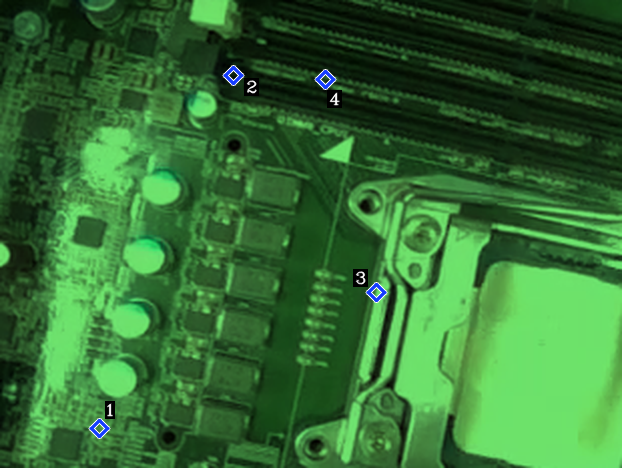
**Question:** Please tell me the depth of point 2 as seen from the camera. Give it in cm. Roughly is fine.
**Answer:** around 17 cm

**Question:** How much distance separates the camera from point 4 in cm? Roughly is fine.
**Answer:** around 18 cm

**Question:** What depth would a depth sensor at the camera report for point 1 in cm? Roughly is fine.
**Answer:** around 18 cm

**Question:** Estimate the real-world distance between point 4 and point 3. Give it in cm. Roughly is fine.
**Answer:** around 5 cm

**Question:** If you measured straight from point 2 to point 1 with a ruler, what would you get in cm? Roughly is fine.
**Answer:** around 8 cm

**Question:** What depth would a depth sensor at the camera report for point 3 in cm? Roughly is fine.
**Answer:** around 18 cm

